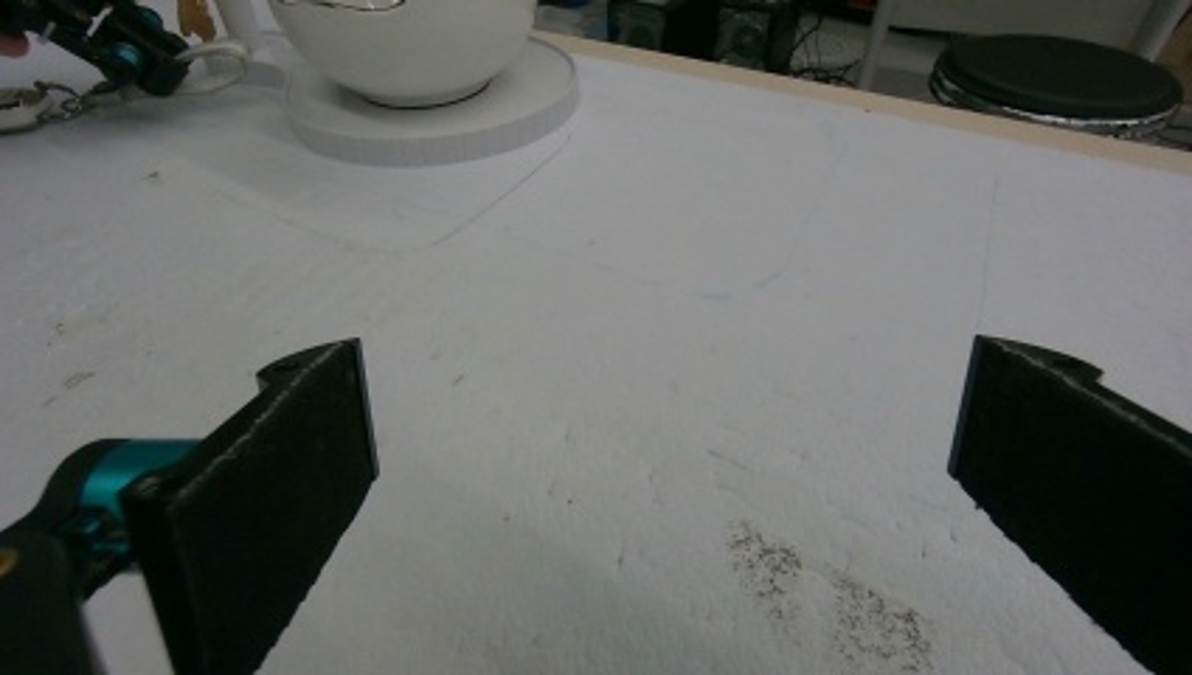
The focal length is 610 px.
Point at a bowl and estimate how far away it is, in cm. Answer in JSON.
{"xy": [414, 52], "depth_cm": 28.2}
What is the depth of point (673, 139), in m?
0.322
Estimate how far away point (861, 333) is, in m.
0.214
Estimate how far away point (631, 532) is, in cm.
16.0
